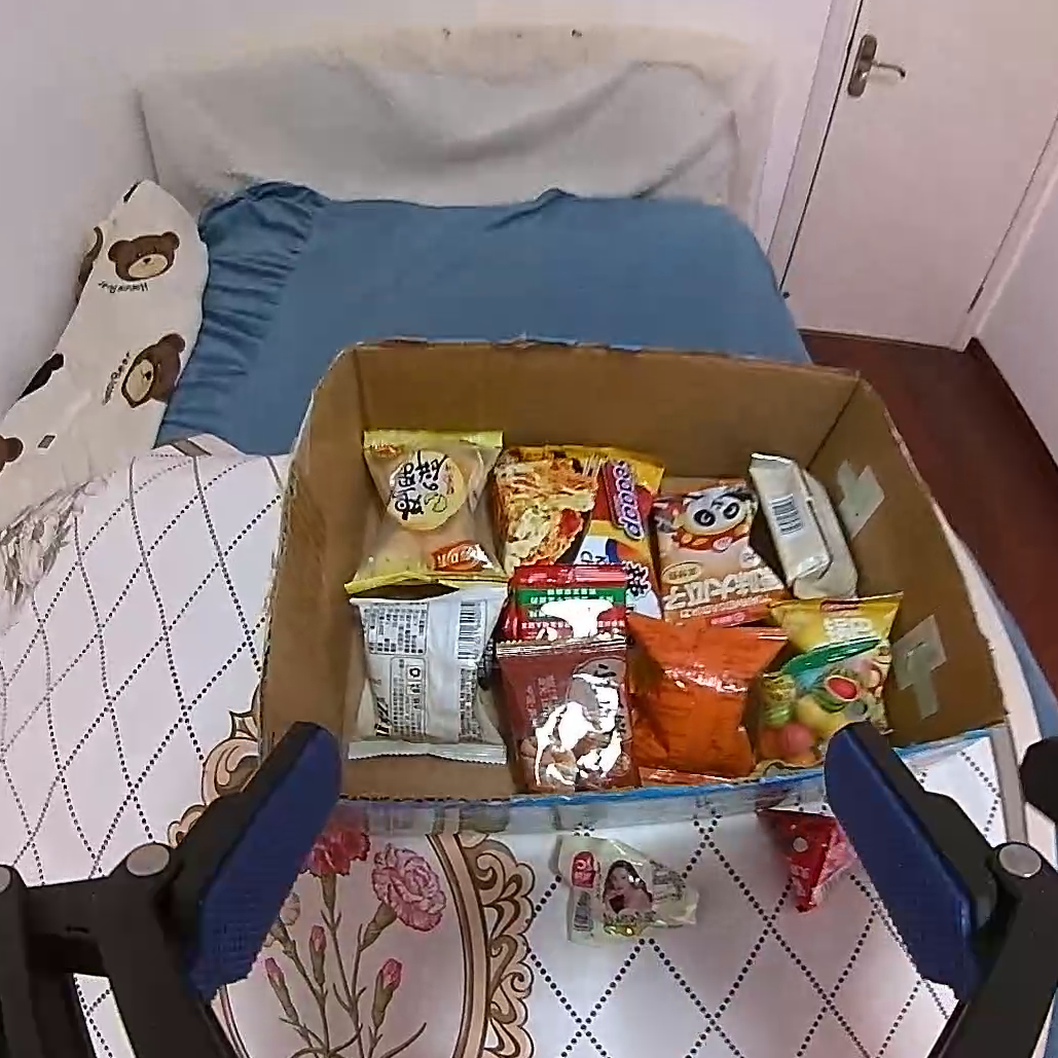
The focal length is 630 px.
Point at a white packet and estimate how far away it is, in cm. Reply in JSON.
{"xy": [423, 648], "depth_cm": 30.3}
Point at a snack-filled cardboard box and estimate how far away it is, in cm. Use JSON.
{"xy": [697, 411], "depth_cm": 39.8}
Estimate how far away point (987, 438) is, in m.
1.71
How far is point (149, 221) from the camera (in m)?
0.99
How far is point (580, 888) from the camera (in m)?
0.28
